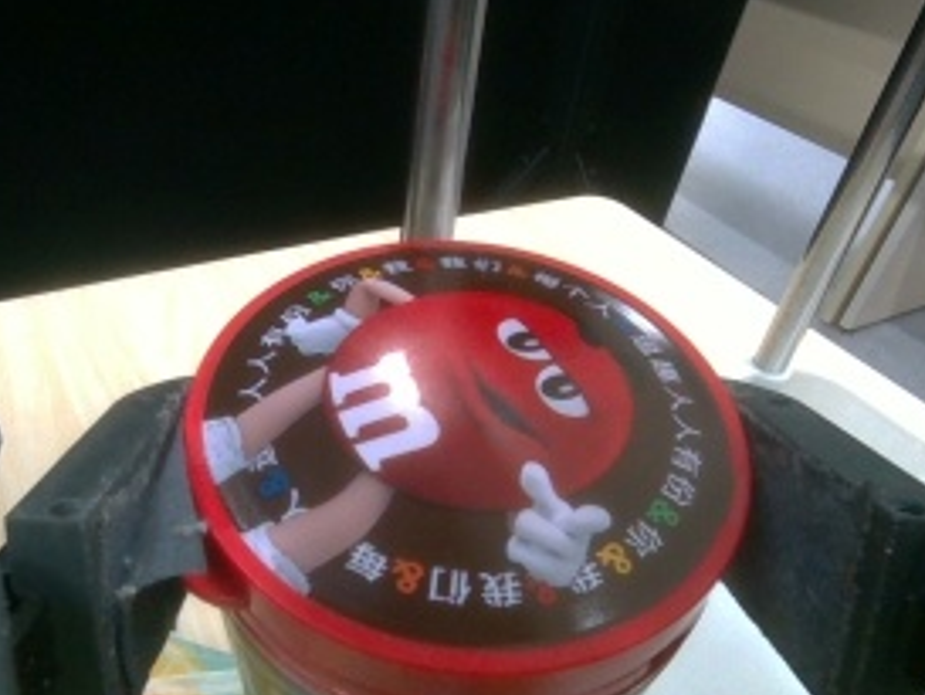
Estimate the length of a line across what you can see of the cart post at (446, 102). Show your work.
Real span ≈ 1.1 cm
Edge pixels: (418, 99), (472, 106)
Span in the image = √((472 - 418)² + (106 - 99)²) = 54 px
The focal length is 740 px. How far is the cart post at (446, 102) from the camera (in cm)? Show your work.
Depth = focal length × real span / span in the image = 740 × 1.1 / 54 = 15.1 cm
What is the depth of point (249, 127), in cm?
92.0
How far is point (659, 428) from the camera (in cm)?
8.1
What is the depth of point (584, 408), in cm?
8.2
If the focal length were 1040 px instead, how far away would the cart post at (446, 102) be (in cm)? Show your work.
Depth = focal length × real span / span in the image = 1040 × 1.1 / 54 = 21.2 cm
